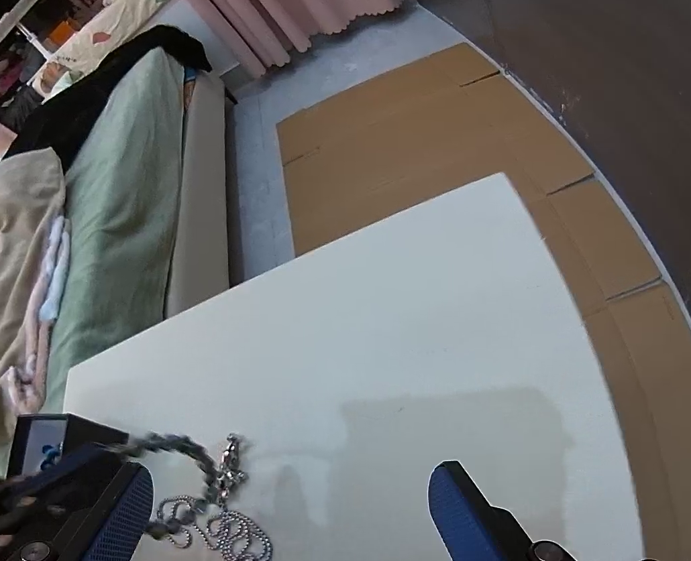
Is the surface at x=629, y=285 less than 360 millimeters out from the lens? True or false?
false
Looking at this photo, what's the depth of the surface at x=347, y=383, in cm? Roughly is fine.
23 centimeters
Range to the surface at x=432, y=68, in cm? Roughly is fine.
110 centimeters
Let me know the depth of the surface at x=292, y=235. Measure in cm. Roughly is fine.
97 centimeters
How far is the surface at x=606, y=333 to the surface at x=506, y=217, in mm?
484 millimeters
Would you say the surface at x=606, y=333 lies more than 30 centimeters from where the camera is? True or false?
true
